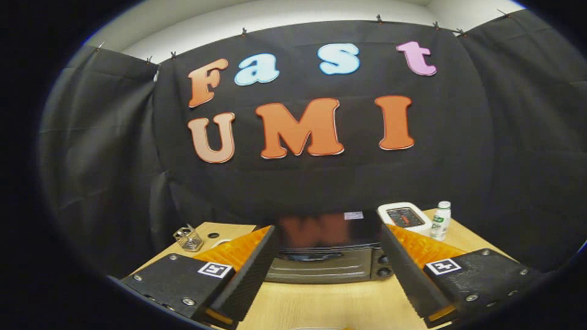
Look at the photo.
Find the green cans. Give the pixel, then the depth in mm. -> green cans not visible
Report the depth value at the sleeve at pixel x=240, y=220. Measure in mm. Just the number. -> sleeve not found
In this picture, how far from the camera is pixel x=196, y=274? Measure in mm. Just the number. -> 60
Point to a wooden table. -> x=329, y=305
